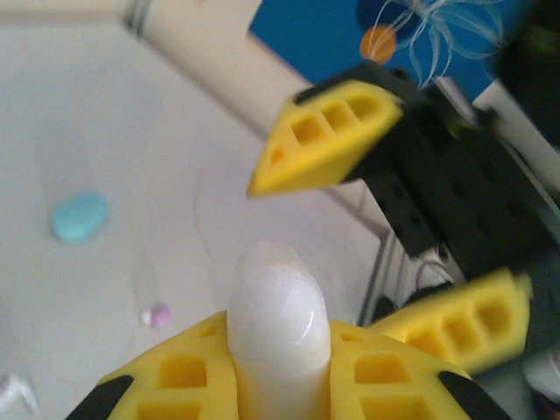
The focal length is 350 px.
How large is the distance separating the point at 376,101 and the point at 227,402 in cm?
11.3

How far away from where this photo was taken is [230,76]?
0.739 m

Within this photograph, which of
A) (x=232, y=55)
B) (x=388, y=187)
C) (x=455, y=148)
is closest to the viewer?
(x=455, y=148)

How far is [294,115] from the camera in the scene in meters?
0.129

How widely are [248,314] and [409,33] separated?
64.4cm

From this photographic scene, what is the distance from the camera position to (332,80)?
135 millimetres

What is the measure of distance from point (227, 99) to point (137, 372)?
759mm

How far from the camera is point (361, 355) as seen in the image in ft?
0.220

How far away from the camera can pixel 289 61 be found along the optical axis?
2.220ft

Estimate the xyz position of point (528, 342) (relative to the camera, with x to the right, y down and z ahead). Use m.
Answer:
(0.073, 0.039, 0.100)

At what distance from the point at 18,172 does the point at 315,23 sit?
528mm

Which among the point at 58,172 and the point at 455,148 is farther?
the point at 58,172

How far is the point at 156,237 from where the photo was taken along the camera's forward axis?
1.373 ft

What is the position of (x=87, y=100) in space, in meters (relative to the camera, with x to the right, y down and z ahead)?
(-0.286, -0.163, 0.507)

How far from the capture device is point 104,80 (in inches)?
21.88

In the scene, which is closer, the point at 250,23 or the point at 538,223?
the point at 538,223

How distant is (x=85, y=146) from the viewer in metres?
0.449

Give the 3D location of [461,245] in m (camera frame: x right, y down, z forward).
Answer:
(0.077, 0.015, 0.145)

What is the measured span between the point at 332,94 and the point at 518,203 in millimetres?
77

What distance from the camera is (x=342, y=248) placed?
608 millimetres

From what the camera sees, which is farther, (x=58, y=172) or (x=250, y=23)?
(x=250, y=23)

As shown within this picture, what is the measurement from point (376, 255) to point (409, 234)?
50.4cm

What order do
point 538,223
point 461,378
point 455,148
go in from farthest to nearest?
point 455,148
point 538,223
point 461,378
